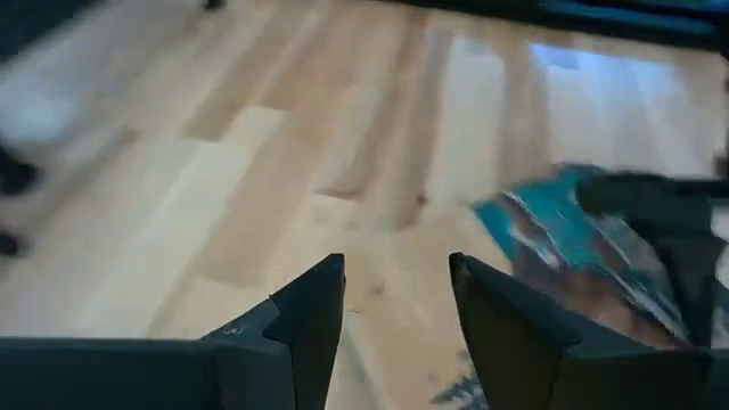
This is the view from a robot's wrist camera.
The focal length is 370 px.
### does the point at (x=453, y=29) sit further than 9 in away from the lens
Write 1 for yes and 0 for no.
1

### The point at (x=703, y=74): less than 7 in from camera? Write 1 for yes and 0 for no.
0

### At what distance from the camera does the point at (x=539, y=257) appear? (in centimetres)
It's roughly 23.4 cm from the lens.

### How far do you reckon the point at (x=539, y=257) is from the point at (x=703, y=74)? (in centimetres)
It comes to 30.0 cm.

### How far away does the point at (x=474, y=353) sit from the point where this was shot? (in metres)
Maybe 0.089 m.

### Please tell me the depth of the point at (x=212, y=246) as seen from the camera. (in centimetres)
Its depth is about 23.7 cm.

